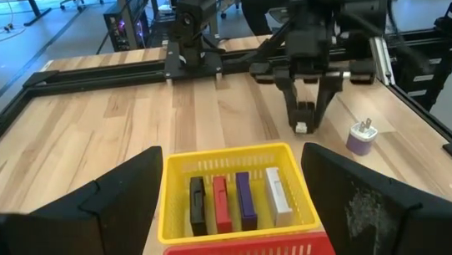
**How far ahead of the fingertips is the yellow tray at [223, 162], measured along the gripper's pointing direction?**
Looking down the gripper's axis, the fingertips are behind the yellow tray at [223, 162] by 20.2 cm.

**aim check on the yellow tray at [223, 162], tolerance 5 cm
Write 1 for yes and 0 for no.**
0

